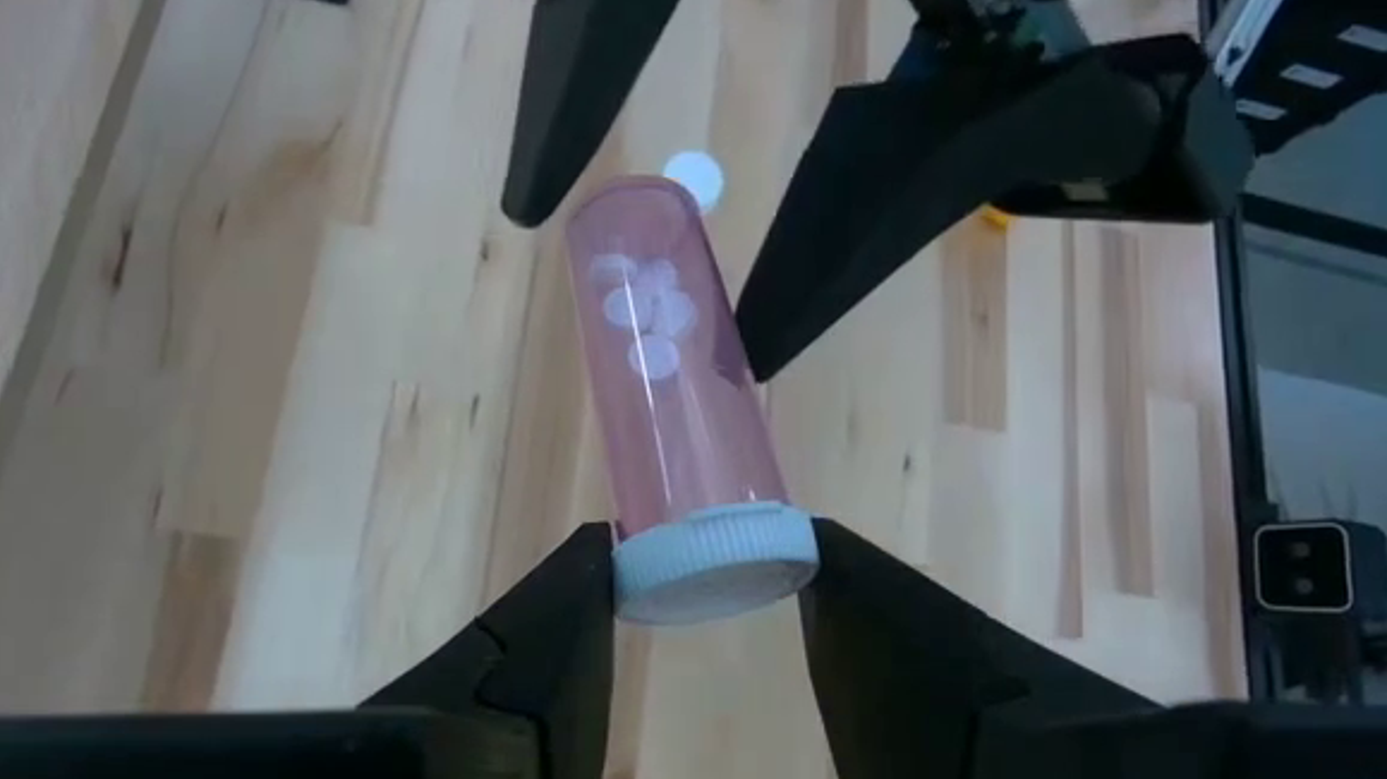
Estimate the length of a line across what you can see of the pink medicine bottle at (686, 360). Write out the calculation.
True span ≈ 6.5 cm
Endpoints: (661, 178), (722, 617)
Span in the image = √((722 − 661)² + (617 − 178)²) = 443 px
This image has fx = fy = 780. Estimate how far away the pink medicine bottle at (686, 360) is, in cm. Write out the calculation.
Depth = focal length × true span / span in the image = 780 × 6.5 / 443 = 11.4 cm
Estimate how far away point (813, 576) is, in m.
0.09
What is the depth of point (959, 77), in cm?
14.6
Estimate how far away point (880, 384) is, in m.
0.40
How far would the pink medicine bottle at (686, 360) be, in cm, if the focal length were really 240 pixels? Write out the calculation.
Depth = focal length × true span / span in the image = 240 × 6.5 / 443 = 3.5 cm
